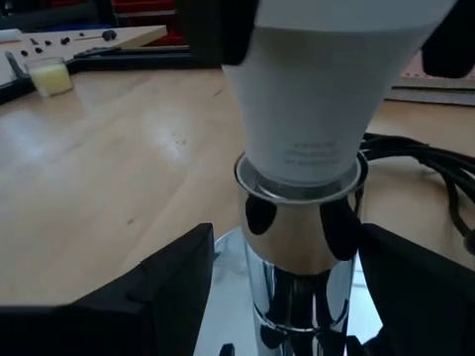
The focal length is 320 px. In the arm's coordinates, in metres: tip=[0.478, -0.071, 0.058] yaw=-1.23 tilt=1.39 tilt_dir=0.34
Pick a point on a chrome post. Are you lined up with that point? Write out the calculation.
Chrome post: at (298, 246)
Where the gripper would land if lowered vertically: (283, 332)
Offset right in the picture ≈ 0.001 m
Offset up in the picture ≈ -0.021 m (measured parallel to the ground, though from here the point appears above the landing spot)
Picture right, in the arm's axes = (cos(yaw), sin(yaw)) = (cos(-1.23), sin(-1.23)) = (0.334, -0.942)
Picture up, in the arm's axes = (-sin(yaw), cos(yaw)) = (0.942, 0.334)
Move = offset right × picture right + offset up × picture up = 0.001 × (0.334, -0.942) + (-0.021) × (0.942, 0.334) = (-0.019, -0.008) m
Target = tip + move = (0.478, -0.071) + (-0.019, -0.008) = (0.459, -0.079) m
Length of the move = √((-0.019)² + (-0.008)²) = 0.021 m
Lined up (within 0.02 m)? 0.021 ≥ 0.02, so no
